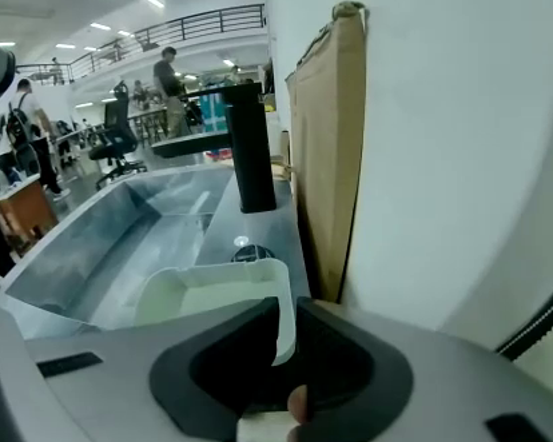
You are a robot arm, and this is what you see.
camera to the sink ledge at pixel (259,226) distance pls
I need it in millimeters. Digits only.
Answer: 273
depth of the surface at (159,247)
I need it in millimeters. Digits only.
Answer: 450
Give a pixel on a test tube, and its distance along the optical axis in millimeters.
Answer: test tube not found
